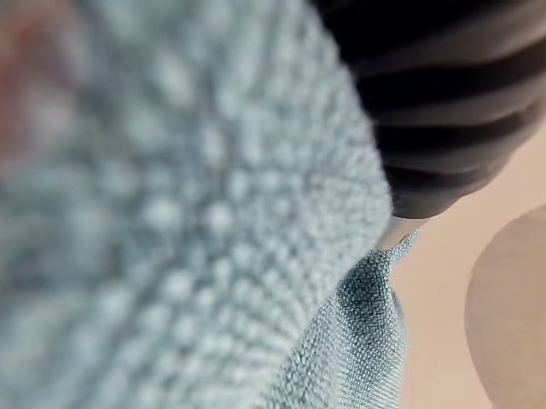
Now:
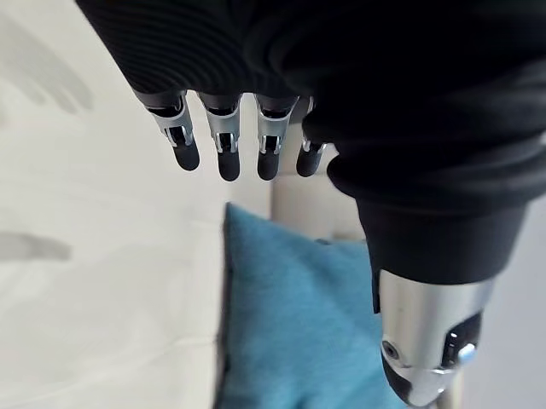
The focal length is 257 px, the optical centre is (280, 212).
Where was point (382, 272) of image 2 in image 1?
on the gripper
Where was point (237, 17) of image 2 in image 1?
moved
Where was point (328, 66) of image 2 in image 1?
moved
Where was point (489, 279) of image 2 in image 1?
on the gripper
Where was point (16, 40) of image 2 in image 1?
out of view
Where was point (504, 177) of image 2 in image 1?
on the gripper
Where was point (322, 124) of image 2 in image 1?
on the gripper
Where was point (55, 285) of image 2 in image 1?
out of view
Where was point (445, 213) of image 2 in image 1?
on the gripper
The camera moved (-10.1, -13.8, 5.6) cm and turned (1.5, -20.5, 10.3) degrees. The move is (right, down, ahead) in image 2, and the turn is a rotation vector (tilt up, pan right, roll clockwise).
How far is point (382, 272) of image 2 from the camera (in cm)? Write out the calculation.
Match in image 1: it moves with the camera, so can't triangulate
Depth: about 8.6 cm
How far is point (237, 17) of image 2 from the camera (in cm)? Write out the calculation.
Match in image 1: it moved, so can't triangulate
Depth: about 6.1 cm
